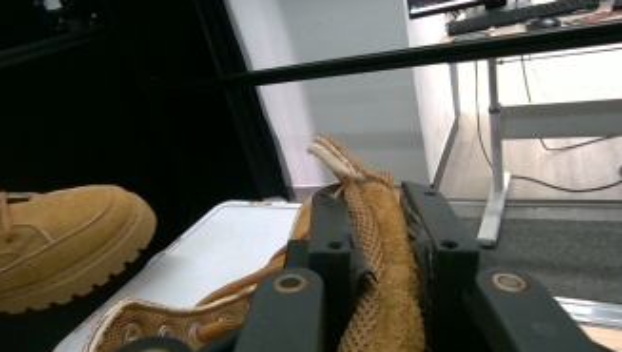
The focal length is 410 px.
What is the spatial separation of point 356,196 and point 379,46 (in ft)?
5.04

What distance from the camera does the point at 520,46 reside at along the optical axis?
2.895ft

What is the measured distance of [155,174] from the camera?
1547mm

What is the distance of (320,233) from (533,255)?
5.034 ft

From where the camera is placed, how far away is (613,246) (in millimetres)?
1319

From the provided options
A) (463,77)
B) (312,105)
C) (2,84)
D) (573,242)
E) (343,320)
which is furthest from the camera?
(463,77)

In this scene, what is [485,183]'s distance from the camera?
1829 millimetres

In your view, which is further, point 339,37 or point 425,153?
point 425,153

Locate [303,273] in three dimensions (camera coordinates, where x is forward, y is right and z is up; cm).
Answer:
(7.4, -0.1, -1.8)

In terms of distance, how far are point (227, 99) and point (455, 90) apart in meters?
1.41

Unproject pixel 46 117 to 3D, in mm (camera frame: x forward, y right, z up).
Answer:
(1250, -760, 169)

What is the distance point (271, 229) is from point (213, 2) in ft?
3.81

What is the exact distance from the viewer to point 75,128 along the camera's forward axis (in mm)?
1318

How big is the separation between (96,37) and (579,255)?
170.7 centimetres

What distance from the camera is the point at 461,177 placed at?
75.63 inches

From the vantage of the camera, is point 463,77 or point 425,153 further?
point 463,77

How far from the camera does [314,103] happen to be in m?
1.86

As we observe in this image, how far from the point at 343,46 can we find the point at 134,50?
2.404ft

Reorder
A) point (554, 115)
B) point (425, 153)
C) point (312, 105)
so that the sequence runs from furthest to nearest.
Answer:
point (312, 105)
point (425, 153)
point (554, 115)

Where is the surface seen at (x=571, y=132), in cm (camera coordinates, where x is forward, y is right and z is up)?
(150.4, 99.0, 16.7)

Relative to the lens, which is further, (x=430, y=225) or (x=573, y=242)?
(x=573, y=242)

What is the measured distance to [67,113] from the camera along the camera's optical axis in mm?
1294

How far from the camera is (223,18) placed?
1.45 m
